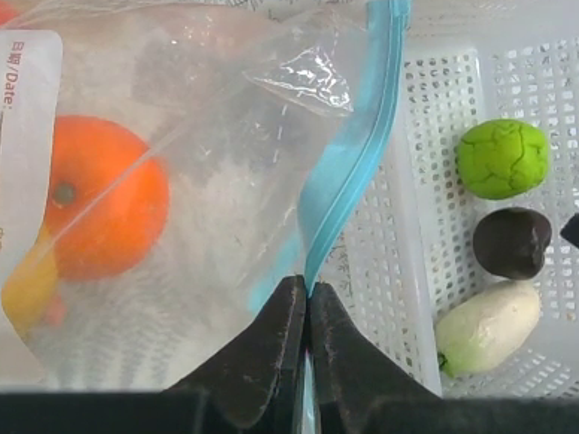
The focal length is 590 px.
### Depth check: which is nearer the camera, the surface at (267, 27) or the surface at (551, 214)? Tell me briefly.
Closer: the surface at (267, 27)

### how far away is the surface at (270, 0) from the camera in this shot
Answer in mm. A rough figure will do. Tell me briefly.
393 millimetres from the camera.

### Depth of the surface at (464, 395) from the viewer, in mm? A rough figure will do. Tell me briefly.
Around 472 millimetres.

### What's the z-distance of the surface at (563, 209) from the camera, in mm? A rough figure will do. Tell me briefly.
The camera is 513 millimetres from the surface at (563, 209).

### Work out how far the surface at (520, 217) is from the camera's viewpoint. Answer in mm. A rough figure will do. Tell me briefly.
I'd say 481 millimetres.

